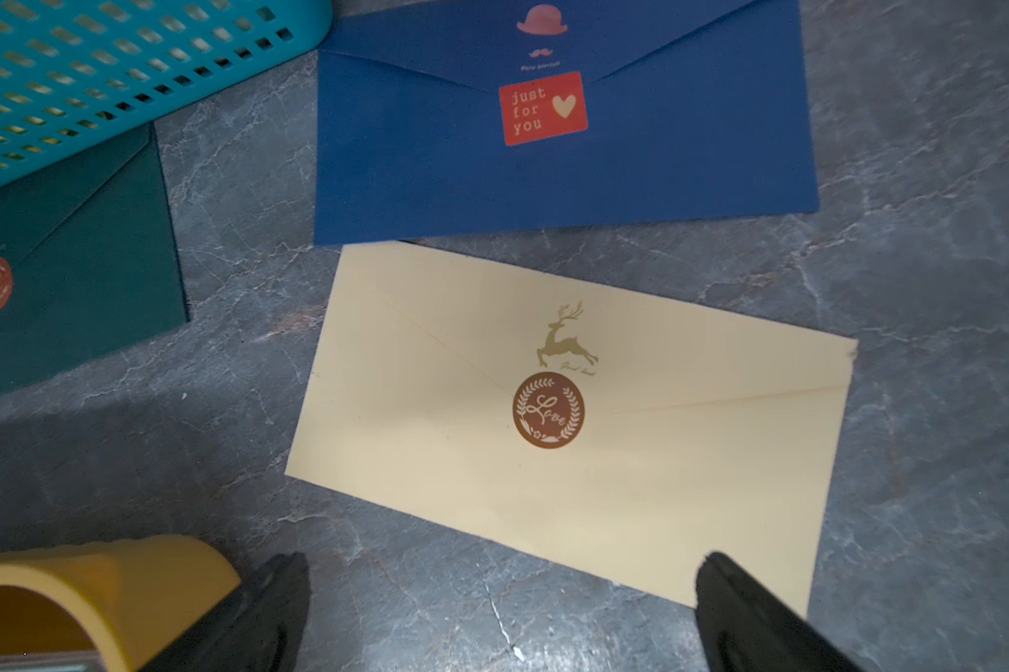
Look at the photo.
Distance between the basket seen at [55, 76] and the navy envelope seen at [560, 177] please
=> 21.1 centimetres
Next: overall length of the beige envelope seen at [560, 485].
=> 22.2 centimetres
